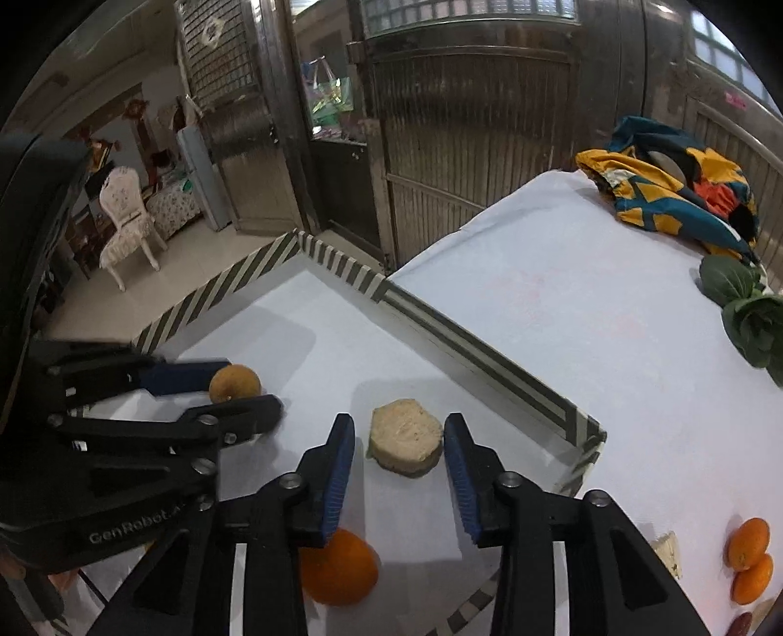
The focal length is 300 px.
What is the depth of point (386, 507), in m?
0.114
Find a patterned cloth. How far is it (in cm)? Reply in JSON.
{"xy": [175, 204], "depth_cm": 214.6}
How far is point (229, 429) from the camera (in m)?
0.103
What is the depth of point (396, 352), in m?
0.166
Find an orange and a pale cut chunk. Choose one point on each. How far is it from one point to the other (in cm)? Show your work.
Orange: pixel (341, 573), depth ≈ 7.8 cm
Pale cut chunk: pixel (406, 436), depth ≈ 11.5 cm
Offset across the image ≈ 4.6 cm
Depth offset = 11.5 - 7.8 = 3.7 cm
Straight-line distance = √(offset across the image² + depth offset²) = √(4.6² + 3.7²) = 5.9 cm
